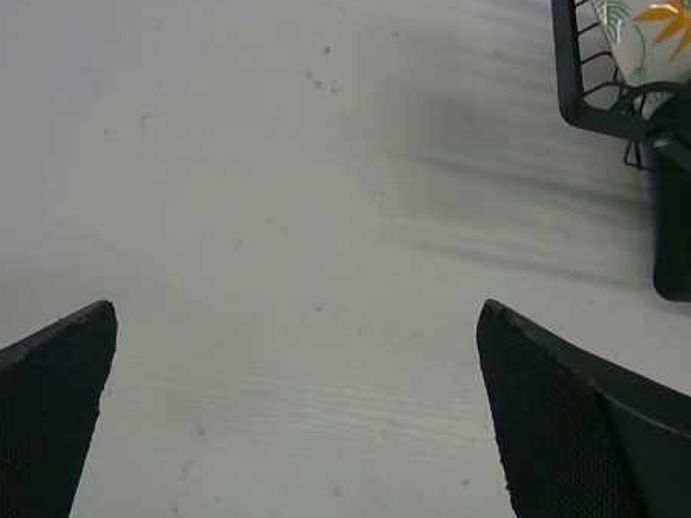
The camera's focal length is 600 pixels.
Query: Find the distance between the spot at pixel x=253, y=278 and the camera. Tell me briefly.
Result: Roughly 0.407 m from the viewpoint.
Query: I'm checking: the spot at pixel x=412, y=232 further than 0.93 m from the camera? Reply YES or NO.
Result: NO
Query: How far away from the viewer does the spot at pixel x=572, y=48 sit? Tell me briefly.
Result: It's roughly 0.331 m from the lens.
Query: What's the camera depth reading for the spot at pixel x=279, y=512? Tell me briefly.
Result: Depth: 0.357 m.
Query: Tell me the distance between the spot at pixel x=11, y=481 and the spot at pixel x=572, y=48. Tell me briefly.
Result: The distance is about 0.332 m.
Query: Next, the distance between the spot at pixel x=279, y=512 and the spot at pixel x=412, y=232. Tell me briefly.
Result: roughly 0.214 m
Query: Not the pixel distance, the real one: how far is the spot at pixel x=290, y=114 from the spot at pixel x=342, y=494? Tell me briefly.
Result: Best guess: 0.277 m.
